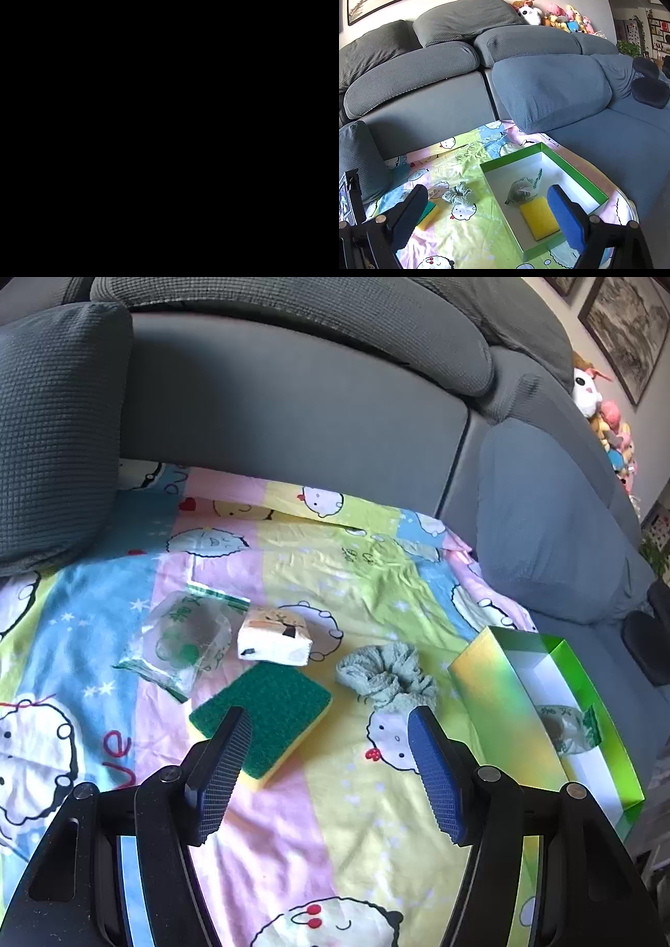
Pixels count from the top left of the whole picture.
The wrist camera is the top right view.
the yellow sponge at [536, 218] depth value (inches) = 11.4
the green-rimmed box at [576, 172] z distance from camera (inches) = 13.1
camera depth of the point at [450, 229] (inches) = 12.4
